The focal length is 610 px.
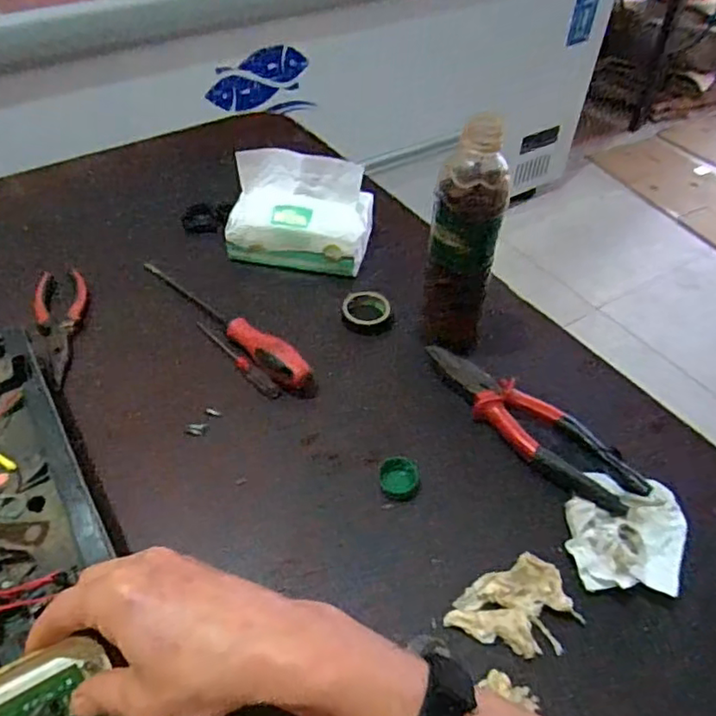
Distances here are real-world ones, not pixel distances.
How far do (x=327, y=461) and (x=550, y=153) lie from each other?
1.907 m

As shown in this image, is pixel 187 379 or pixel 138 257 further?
pixel 138 257

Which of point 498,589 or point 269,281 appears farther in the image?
point 269,281

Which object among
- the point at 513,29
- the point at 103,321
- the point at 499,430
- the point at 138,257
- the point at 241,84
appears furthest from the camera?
the point at 513,29

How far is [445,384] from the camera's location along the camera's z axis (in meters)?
0.548

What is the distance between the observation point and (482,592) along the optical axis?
0.421 m

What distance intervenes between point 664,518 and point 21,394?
50.0 centimetres

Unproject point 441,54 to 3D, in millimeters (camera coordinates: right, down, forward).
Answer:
(261, -951, 1924)

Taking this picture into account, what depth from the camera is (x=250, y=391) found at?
54.7 cm

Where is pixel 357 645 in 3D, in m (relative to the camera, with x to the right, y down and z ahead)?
(0.000, 0.138, 0.294)

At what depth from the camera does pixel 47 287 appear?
620 mm

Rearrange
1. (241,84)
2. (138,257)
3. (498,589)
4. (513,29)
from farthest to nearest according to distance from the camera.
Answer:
1. (513,29)
2. (241,84)
3. (138,257)
4. (498,589)

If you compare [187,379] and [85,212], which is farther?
[85,212]

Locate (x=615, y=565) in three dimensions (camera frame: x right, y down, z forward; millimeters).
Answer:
(179, 144, 426)

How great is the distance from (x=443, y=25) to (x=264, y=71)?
2.724ft

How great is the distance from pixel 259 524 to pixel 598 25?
6.350 feet

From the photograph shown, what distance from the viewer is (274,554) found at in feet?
1.503

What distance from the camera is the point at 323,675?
28.1 centimetres

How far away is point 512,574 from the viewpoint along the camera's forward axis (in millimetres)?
433

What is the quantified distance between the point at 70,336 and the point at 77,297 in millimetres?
56

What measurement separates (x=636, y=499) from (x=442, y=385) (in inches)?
7.05

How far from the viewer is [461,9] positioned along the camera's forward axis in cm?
185.8

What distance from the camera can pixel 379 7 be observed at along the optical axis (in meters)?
1.898
